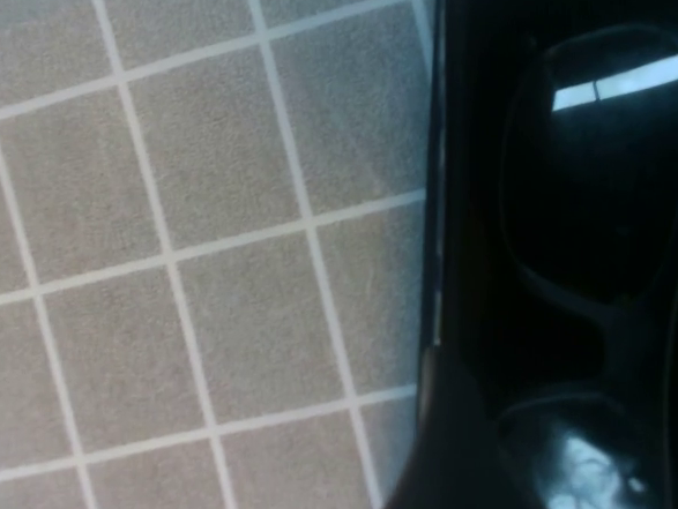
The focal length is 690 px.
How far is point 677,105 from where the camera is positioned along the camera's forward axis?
0.530 ft

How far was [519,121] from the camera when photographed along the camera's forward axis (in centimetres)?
16.6

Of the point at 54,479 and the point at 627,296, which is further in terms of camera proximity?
the point at 54,479

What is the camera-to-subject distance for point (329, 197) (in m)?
0.18

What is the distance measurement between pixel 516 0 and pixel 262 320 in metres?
0.10

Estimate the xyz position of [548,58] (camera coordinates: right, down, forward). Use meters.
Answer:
(0.048, -0.045, 0.164)

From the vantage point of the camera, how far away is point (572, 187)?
0.17 metres

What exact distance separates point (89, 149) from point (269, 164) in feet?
0.16

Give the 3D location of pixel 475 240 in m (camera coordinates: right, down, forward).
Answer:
(0.033, -0.003, 0.169)

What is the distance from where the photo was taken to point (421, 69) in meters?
0.18

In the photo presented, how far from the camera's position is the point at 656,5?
0.16 meters

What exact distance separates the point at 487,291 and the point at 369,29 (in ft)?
0.24

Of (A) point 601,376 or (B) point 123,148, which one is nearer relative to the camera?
(A) point 601,376

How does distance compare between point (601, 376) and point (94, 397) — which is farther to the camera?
point (94, 397)

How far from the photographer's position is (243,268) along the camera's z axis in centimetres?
18.5

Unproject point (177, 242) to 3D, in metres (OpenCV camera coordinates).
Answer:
(-0.044, -0.003, 0.186)

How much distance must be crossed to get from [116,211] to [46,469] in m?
0.07

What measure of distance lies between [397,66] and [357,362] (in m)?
0.08

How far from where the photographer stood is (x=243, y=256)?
0.606 ft

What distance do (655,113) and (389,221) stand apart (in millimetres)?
66

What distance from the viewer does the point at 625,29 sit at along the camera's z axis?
0.530ft
